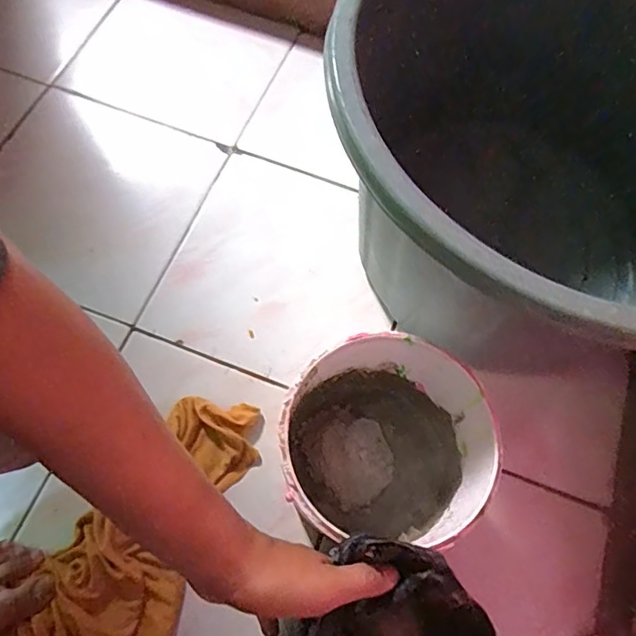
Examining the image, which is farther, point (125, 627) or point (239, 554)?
point (125, 627)

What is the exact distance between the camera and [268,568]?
315 millimetres

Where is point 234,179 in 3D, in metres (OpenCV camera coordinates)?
(-0.117, -0.194, 0.722)

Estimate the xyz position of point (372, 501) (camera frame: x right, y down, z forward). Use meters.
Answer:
(0.057, 0.193, 0.543)

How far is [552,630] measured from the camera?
528 millimetres

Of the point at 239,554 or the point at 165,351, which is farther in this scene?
the point at 165,351

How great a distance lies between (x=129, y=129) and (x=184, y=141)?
0.112 metres

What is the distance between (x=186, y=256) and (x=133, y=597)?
15.50 inches

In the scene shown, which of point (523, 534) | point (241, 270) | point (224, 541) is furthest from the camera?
point (241, 270)

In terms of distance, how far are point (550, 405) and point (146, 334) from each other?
499 millimetres

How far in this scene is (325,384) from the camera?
1.783 feet

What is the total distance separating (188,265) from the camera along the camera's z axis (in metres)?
0.674

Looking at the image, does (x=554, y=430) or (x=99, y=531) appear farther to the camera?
(x=554, y=430)

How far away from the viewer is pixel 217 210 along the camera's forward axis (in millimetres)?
702

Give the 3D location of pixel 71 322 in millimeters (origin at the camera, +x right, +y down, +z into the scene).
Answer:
(-128, 2, 268)

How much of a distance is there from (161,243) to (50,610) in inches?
17.12

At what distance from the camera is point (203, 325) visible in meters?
0.644

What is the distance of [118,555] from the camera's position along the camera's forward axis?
20.60 inches

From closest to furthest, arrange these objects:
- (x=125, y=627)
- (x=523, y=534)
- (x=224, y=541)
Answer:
1. (x=224, y=541)
2. (x=125, y=627)
3. (x=523, y=534)

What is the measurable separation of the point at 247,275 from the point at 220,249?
0.054 metres

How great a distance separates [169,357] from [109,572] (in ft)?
0.774

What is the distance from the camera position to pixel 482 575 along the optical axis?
1.793 ft

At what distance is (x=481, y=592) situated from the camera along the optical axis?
538mm
